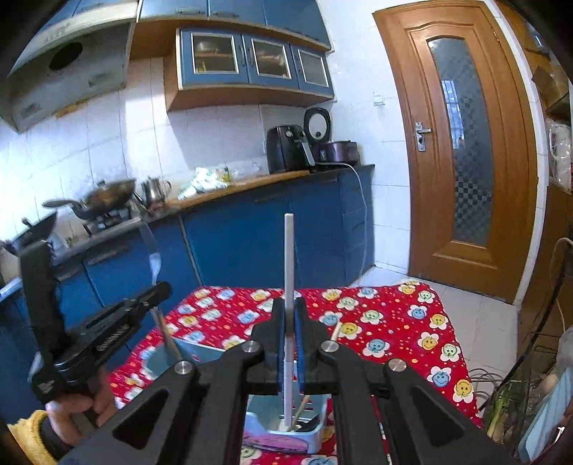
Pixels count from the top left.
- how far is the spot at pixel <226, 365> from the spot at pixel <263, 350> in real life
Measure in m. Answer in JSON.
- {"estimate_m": 0.016}
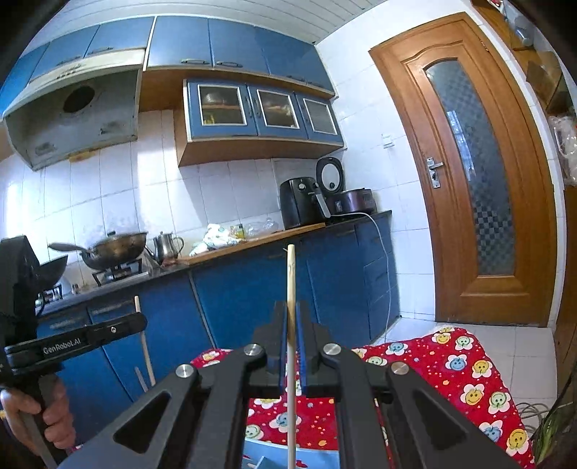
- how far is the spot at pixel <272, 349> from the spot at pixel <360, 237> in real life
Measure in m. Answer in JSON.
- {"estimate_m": 1.167}
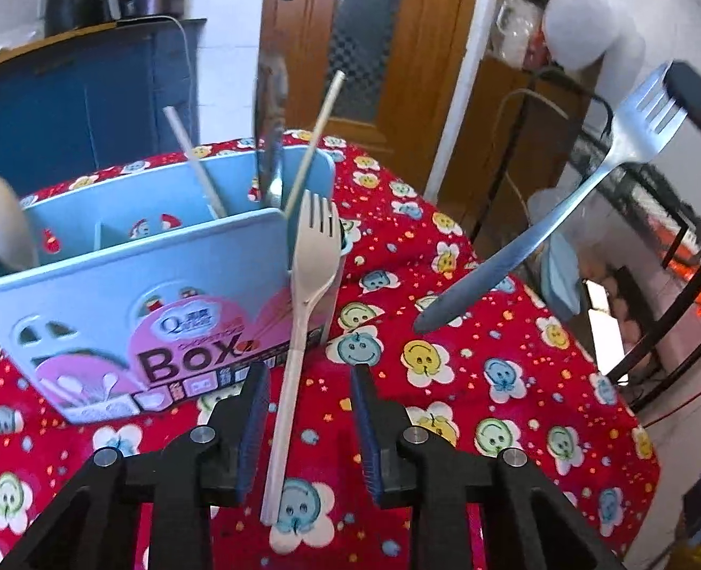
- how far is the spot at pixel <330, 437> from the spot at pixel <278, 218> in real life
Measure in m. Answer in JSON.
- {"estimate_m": 0.115}
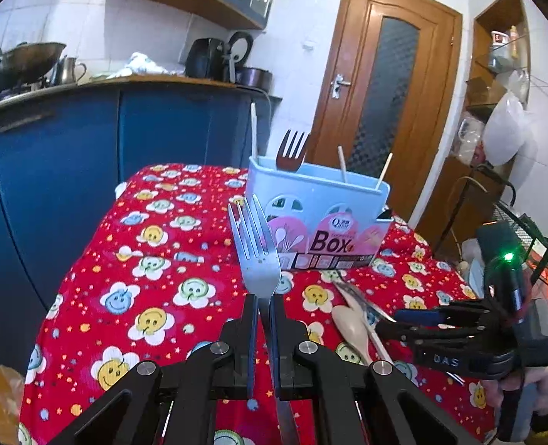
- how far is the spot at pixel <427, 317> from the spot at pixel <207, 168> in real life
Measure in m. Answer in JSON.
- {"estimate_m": 0.484}
